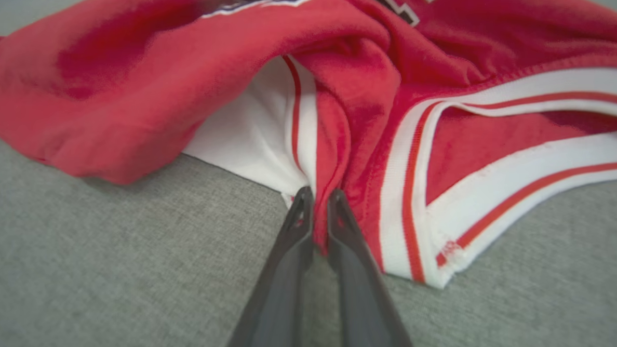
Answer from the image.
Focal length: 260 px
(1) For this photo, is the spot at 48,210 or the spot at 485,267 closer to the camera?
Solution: spot at 485,267
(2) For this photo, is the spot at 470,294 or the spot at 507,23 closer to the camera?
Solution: spot at 470,294
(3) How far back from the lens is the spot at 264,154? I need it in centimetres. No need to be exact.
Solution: 11
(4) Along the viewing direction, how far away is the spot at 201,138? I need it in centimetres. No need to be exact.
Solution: 12
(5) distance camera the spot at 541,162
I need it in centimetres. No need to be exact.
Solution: 10
